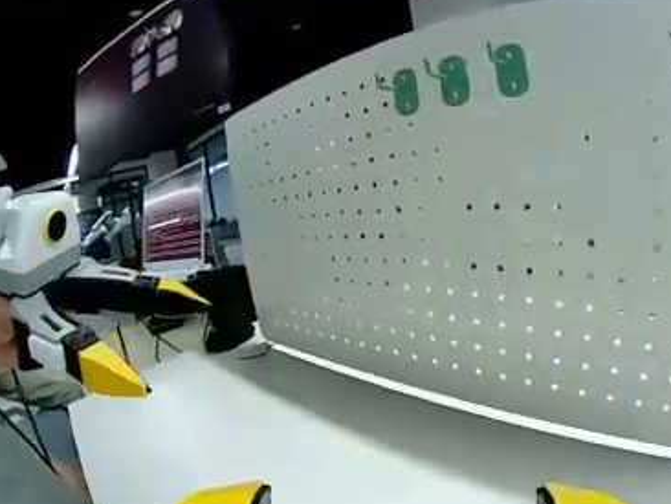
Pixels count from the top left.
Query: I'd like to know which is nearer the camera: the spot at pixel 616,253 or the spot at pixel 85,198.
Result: The spot at pixel 616,253.
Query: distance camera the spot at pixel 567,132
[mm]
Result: 236 millimeters.
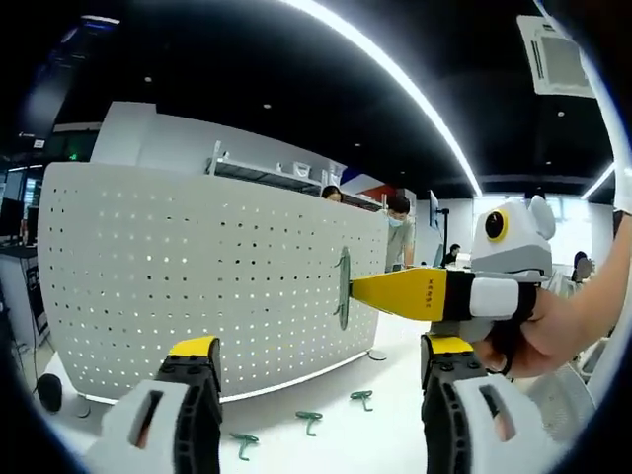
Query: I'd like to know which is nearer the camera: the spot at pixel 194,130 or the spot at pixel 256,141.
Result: The spot at pixel 194,130.
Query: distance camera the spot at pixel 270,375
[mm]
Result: 320 millimeters.
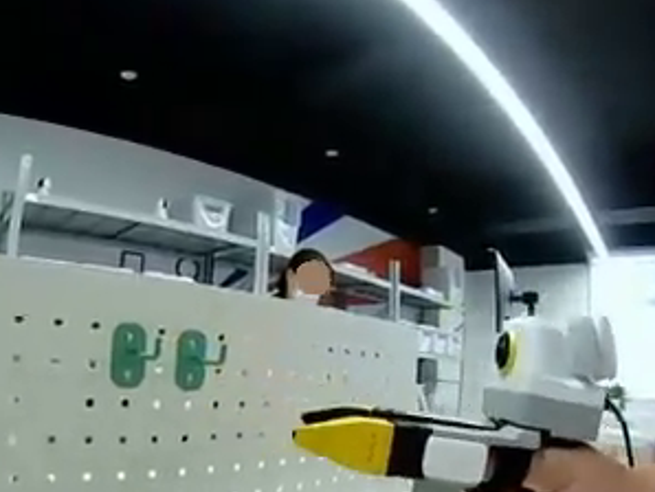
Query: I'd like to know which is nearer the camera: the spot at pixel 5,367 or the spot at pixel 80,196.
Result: The spot at pixel 5,367.
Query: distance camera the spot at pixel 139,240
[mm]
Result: 2786 millimeters.
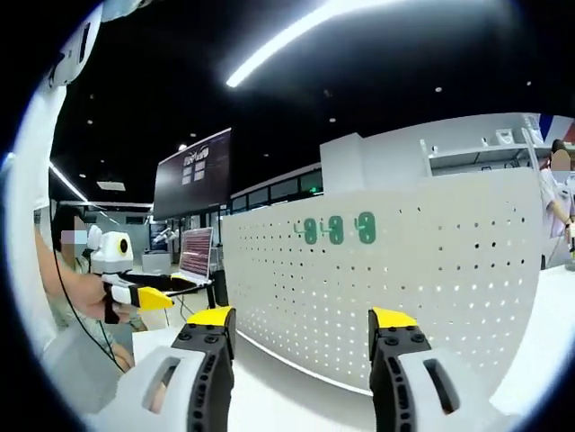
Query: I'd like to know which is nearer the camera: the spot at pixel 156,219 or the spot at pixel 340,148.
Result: The spot at pixel 156,219.
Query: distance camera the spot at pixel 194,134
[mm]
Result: 2484 millimeters.
